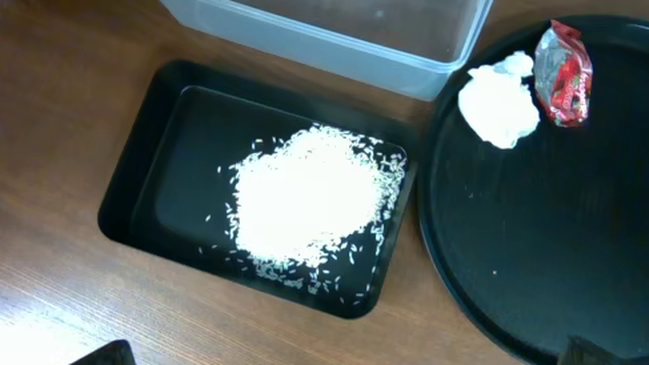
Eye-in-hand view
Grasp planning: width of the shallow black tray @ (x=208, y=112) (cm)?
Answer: 19.4 cm
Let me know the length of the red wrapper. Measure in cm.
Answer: 9.9 cm
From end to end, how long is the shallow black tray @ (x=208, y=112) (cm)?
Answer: 27.4 cm
